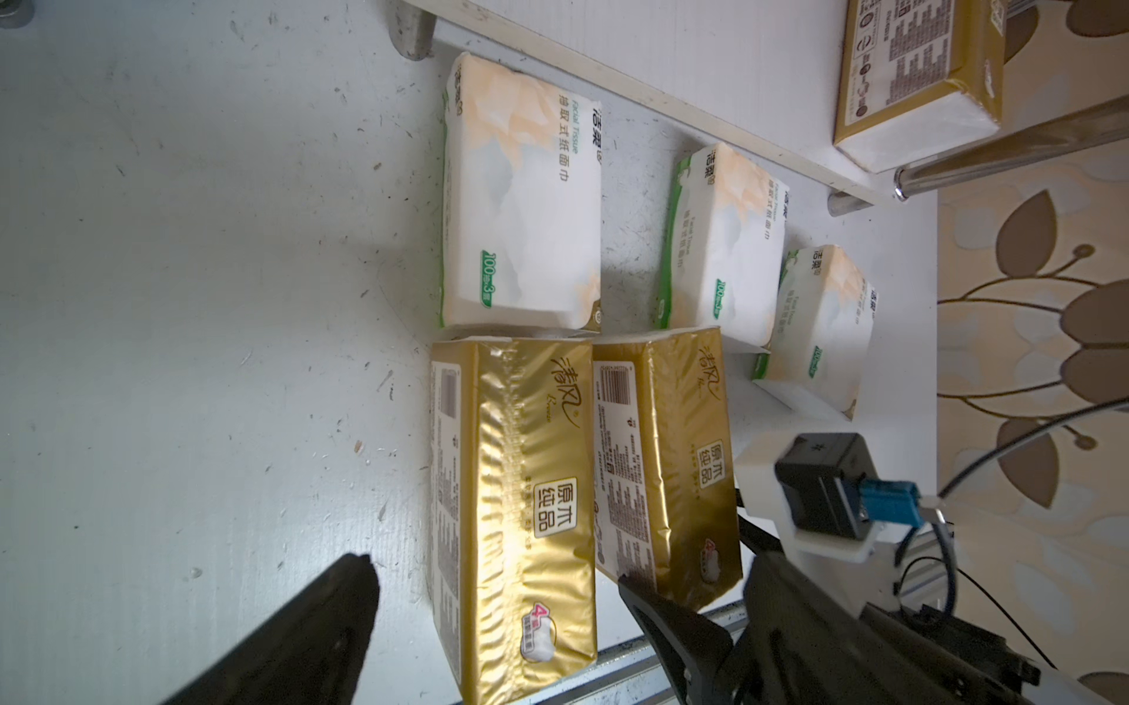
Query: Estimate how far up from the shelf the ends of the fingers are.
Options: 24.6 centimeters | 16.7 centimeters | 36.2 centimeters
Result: 16.7 centimeters
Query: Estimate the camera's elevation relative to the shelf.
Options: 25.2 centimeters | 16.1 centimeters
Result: 25.2 centimeters
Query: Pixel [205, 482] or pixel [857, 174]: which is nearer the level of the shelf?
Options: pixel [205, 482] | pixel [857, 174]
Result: pixel [205, 482]
